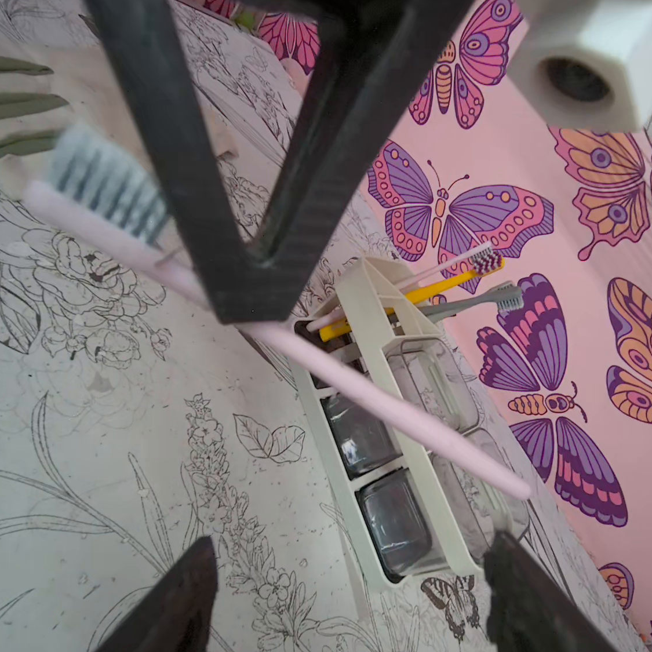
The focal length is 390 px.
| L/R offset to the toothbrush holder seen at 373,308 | right: 1.3 cm |
